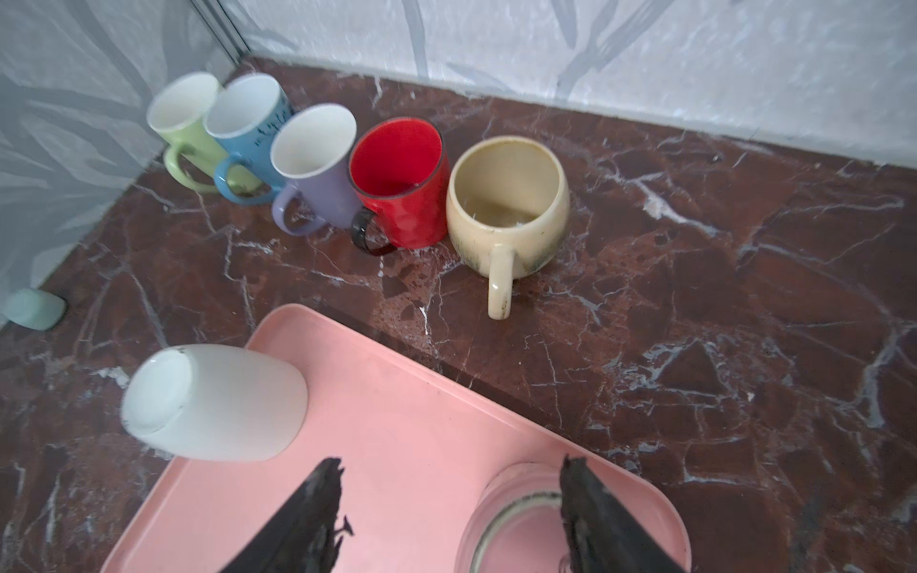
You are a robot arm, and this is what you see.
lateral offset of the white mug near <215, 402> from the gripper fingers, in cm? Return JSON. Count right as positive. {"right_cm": -15.8}
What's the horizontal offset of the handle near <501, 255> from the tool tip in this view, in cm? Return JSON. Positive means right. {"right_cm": 3.7}
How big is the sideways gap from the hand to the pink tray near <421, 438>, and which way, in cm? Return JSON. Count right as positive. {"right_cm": -2.3}
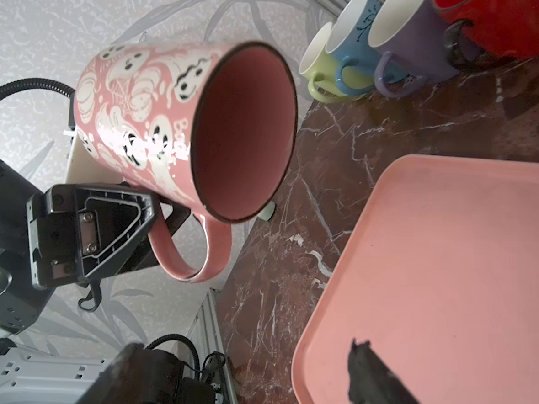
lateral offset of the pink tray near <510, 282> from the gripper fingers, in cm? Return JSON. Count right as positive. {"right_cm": 17.8}
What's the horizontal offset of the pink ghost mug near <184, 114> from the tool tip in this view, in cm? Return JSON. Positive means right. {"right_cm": -2.6}
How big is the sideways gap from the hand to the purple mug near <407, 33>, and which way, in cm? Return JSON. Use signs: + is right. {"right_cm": 16.1}
